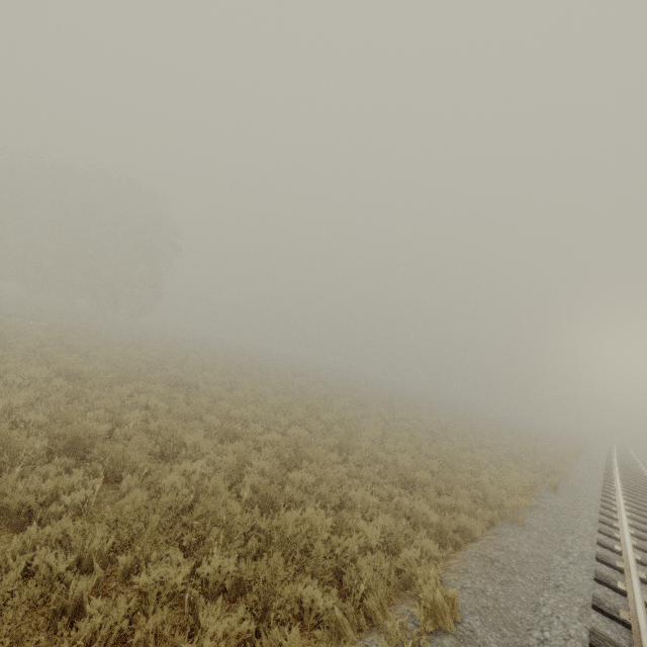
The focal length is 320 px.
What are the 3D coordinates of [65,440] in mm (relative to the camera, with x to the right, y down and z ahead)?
(-4747, 2146, 5945)

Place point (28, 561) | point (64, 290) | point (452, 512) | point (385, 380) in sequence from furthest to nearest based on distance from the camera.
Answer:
point (385, 380), point (64, 290), point (452, 512), point (28, 561)

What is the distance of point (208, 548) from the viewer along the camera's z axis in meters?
4.17

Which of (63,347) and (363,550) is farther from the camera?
(63,347)

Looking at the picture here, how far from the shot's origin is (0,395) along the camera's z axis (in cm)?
666

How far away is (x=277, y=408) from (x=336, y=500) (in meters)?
7.05

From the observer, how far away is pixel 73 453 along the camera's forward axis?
235 inches

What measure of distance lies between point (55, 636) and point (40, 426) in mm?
6367

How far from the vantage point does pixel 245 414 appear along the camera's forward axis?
1052 centimetres

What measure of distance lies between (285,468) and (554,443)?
1173 inches

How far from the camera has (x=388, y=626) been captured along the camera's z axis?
3.42 m

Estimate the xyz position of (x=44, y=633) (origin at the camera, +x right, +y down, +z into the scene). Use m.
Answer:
(-2.60, 2.90, 3.03)

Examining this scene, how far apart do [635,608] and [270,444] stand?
7215mm

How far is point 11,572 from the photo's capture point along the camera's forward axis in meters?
3.16

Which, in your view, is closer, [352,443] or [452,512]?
[452,512]

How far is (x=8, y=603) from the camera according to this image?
107 inches

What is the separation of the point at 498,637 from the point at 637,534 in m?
7.49

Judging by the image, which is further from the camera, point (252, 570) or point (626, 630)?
point (626, 630)

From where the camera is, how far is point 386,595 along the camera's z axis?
427 cm

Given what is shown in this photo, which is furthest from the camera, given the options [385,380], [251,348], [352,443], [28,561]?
[385,380]
